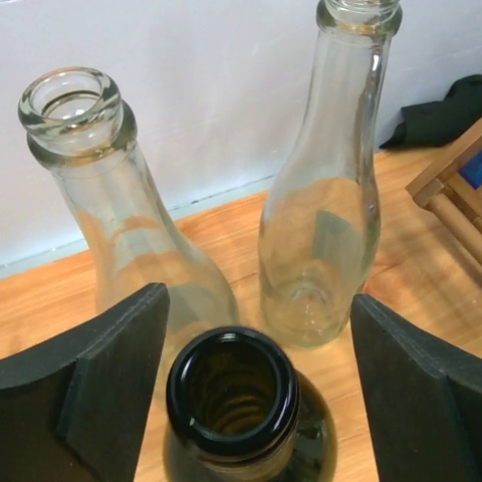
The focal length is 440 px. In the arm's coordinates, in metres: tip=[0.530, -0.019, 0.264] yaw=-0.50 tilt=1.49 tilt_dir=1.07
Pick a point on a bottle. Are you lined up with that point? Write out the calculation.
Bottle: pixel (319, 226)
Where the gripper would land if lowered straight down: (276, 442)
Error right in the picture ≈ 0.029 m
Error up in the picture ≈ 0.082 m
Picture right, in the arm's axes = (cos(yaw), sin(yaw)) = (cos(-0.50), sin(-0.50)) = (0.878, -0.479)
Picture up, in the arm's axes = (-sin(yaw), cos(yaw)) = (0.479, 0.878)
Move = error right · picture right + error up · picture up = 0.029 · (0.878, -0.479) + 0.082 · (0.479, 0.878) = (0.065, 0.058) m
New position = tip + move = (0.530, -0.019) + (0.065, 0.058) = (0.595, 0.039) m
Distance to move = √(0.065² + 0.058²) = 0.087 m
Lined up (within 0.02 m)? 0.087 ≥ 0.02, so no
